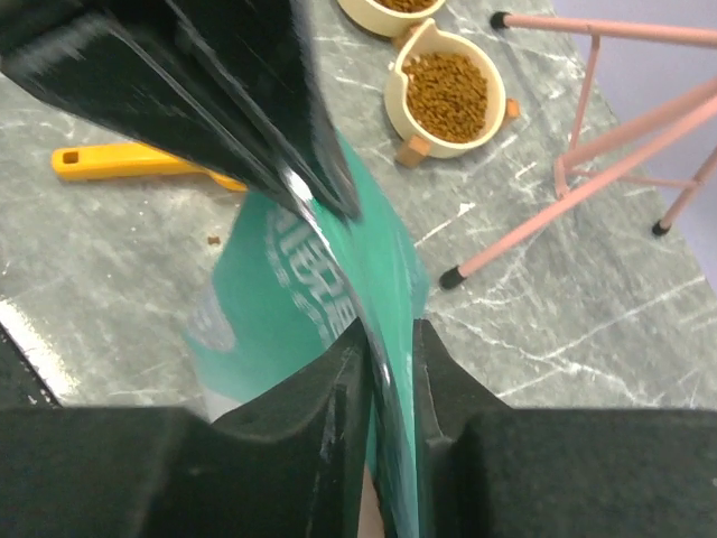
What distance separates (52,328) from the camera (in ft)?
1.38

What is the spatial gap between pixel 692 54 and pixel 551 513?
675mm

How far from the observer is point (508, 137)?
0.57m

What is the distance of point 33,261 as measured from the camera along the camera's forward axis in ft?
1.38

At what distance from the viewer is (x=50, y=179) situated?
43.3 cm

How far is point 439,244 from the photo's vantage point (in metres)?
0.53

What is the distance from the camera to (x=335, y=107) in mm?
514

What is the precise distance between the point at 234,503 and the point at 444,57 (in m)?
0.54

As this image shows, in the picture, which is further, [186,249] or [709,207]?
[709,207]

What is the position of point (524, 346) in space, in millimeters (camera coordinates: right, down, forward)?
(192, 90, 544)

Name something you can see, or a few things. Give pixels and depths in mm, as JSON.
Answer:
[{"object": "cream bowl", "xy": [446, 94], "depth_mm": 503}]

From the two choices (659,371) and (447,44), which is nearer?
(447,44)

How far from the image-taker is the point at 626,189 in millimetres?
621

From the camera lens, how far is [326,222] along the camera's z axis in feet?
0.43

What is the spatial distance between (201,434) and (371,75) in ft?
1.78

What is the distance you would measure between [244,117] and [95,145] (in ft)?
1.31

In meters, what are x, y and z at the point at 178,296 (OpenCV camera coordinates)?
(-0.157, 0.024, 0.448)

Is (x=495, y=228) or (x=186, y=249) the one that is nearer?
(x=186, y=249)
